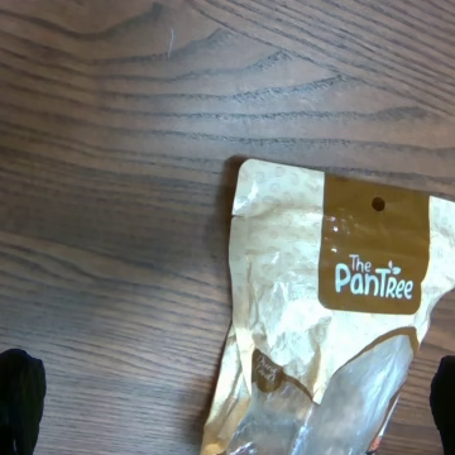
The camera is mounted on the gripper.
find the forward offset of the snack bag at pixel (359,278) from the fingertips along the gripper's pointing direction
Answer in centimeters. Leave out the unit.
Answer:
10.0
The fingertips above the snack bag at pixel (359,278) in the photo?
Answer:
no
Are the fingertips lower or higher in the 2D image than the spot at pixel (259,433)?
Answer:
higher
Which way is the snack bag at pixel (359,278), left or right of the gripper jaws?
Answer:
right
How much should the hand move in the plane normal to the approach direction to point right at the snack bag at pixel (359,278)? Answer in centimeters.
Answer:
right 6.2, then down 3.9
